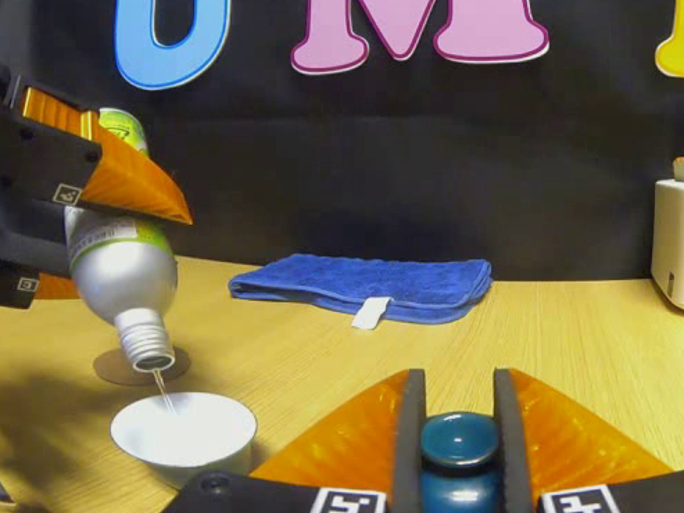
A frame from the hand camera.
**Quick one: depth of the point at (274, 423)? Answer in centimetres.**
About 30.8 cm from the camera.

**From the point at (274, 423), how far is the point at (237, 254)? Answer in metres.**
Estimated: 0.564 m.

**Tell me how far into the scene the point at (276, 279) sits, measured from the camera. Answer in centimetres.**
I'd say 66.1 cm.

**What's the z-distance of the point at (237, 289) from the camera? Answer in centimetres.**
It's 66.4 cm away.

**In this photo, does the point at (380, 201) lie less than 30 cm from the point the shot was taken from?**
Nope.

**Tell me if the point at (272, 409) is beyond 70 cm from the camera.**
Nope.

